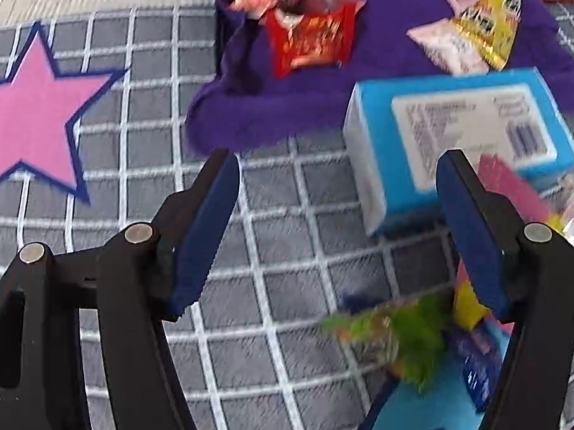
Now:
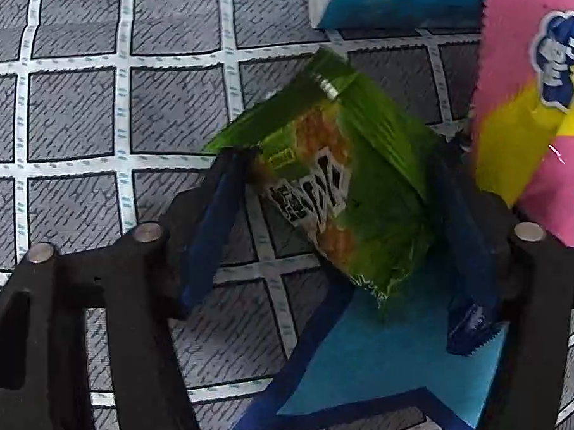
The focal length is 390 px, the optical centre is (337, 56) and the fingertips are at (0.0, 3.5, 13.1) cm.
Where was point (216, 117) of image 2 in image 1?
[318, 297]
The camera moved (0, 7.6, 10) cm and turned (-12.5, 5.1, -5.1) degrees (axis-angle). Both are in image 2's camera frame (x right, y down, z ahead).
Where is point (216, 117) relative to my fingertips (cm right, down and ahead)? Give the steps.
Match in image 1: (318, 297)
Lens distortion: too large to triangulate
Depth by eye: about 12.9 cm
Right of the camera: about -4.2 cm
Down from the camera: about 2.1 cm
From the fingertips = (right, down, depth) - fingertips = (-4.2, 2.1, 12.9) - (0.0, 3.5, 13.1) = (-4.2, -1.4, -0.2) cm
Between the fingers? maybe
